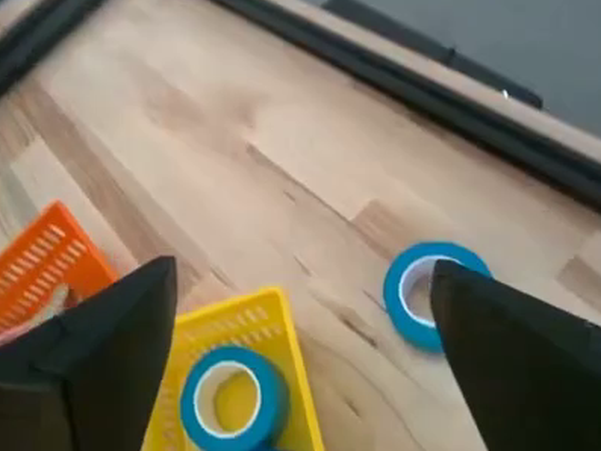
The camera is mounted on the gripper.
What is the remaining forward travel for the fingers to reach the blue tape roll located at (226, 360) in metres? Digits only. 0.146
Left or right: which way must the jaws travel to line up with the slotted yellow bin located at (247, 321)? left
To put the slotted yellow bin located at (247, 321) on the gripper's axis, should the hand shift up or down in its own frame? down
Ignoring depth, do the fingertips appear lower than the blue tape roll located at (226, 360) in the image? no
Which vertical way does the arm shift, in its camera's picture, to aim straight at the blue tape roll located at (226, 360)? down
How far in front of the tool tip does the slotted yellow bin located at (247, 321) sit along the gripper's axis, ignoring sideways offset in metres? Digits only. 0.153
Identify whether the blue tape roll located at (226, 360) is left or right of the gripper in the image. left
